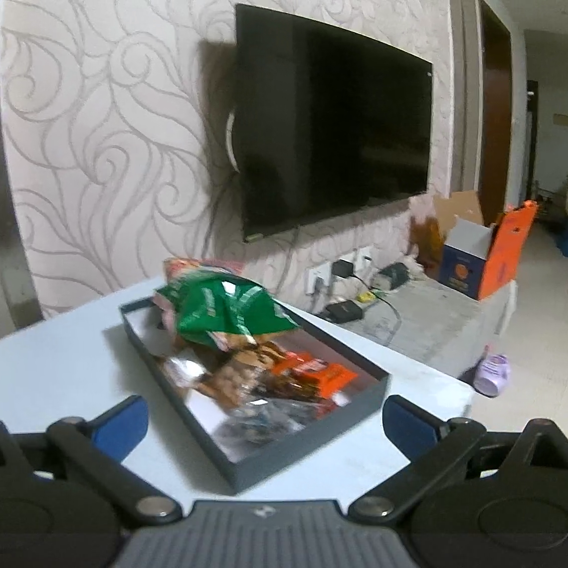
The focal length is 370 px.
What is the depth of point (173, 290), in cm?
37.4
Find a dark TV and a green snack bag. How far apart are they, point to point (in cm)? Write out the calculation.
Dark TV: at (334, 109), depth ≈ 83.9 cm
Green snack bag: at (222, 311), depth ≈ 35.2 cm
Offset across the image ≈ 55.0 cm
Depth offset = 83.9 - 35.2 = 48.7 cm
Straight-line distance = √(offset across the image² + depth offset²) = √(55.0² + 48.7²) = 73.5 cm
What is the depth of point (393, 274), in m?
1.355
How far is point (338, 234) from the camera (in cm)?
115.3
